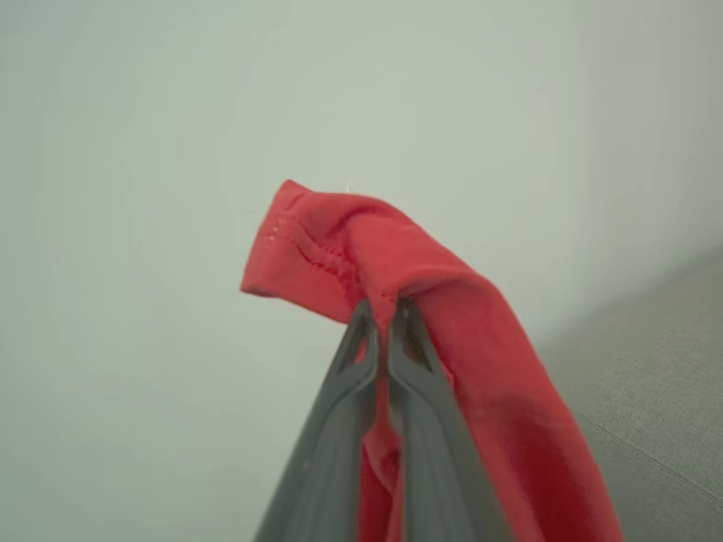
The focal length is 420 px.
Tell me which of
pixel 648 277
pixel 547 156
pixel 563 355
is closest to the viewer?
pixel 563 355

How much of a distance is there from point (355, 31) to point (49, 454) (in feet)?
1.93

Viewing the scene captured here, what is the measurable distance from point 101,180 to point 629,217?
0.87m

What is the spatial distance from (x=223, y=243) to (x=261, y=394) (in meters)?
0.21

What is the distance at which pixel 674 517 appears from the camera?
1.217 feet

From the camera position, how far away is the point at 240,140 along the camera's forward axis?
464mm

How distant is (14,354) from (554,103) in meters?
0.77

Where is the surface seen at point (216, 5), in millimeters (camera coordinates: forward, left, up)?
(421, 141, 261)

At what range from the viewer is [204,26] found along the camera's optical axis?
421 mm

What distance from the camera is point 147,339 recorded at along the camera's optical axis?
1.538 feet

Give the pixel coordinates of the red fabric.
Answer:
[429,296]

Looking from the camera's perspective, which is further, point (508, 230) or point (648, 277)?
point (648, 277)

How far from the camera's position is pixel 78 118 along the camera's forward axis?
397 millimetres

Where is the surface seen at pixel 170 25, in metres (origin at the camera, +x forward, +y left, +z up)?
(0.409, 0.182, 0.234)

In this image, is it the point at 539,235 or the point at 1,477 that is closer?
the point at 1,477

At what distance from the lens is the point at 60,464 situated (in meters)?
0.46

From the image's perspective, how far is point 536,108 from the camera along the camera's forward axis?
0.63m

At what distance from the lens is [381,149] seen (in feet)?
1.77
